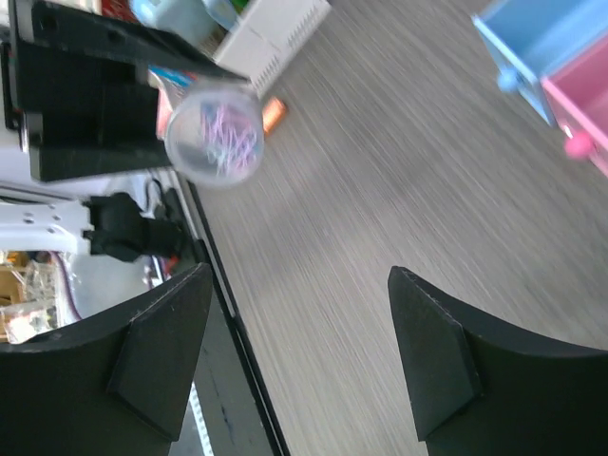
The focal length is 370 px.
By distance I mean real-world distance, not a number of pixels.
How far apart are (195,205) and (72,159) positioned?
0.386m

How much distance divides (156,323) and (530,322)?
0.955 feet

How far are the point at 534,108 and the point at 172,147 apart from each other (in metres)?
0.287

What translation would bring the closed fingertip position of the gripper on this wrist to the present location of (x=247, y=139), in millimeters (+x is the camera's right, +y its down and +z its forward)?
(-32, -71, 75)

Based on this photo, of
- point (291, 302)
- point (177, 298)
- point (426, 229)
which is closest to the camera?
point (177, 298)

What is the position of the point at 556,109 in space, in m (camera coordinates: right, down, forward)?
(0.174, -0.082, 0.256)

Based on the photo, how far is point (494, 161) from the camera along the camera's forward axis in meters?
0.321

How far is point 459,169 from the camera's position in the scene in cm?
34.0

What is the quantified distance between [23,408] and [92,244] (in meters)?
0.502

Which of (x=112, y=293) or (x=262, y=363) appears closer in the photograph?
(x=262, y=363)

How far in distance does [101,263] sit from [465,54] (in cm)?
78.3

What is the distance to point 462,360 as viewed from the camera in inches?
3.16

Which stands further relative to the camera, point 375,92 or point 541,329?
point 375,92

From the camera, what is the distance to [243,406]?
18.60 inches

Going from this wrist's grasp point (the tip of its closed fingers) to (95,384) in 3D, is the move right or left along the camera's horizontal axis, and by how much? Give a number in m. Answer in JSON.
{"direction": "left", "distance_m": 0.036}

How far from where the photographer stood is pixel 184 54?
255 millimetres

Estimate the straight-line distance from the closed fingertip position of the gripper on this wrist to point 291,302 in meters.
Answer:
0.308

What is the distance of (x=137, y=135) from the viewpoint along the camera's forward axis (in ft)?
0.918

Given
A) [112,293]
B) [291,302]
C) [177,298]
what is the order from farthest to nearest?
[112,293]
[291,302]
[177,298]

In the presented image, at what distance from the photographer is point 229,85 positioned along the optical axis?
0.755 ft

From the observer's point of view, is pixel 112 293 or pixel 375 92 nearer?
pixel 375 92

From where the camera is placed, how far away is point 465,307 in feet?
0.324

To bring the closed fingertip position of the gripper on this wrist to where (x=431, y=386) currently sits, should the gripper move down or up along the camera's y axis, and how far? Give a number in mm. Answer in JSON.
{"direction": "down", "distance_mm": 25}

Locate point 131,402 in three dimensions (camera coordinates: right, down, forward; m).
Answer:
(-0.039, 0.039, 0.082)

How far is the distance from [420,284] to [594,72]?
0.236 m

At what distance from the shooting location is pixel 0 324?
2.093 meters

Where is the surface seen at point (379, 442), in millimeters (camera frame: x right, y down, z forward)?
(71, 205, 351)
